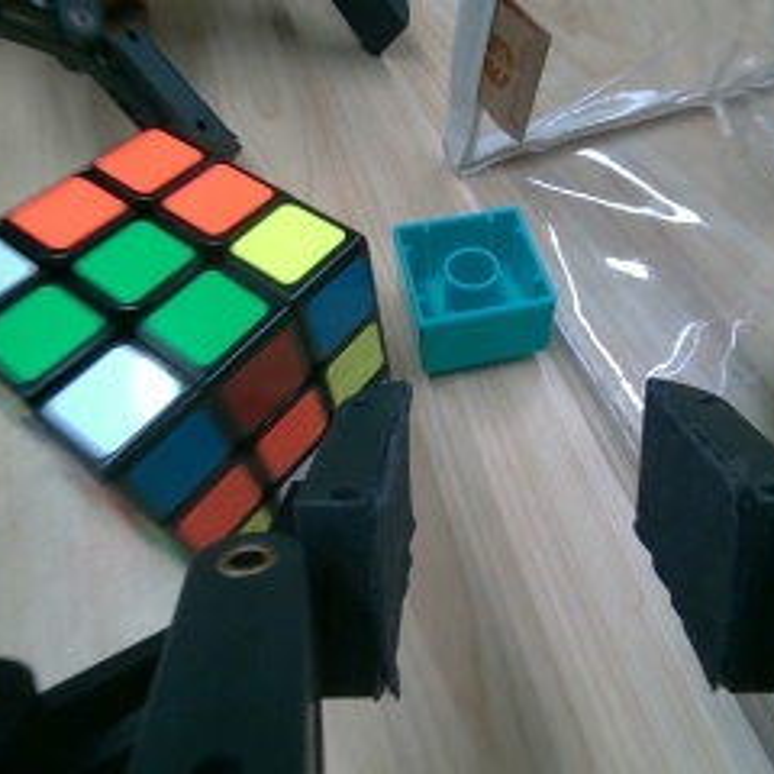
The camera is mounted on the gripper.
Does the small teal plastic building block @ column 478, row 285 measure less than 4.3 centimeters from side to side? yes
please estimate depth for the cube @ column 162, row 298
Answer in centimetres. ~11.1 centimeters
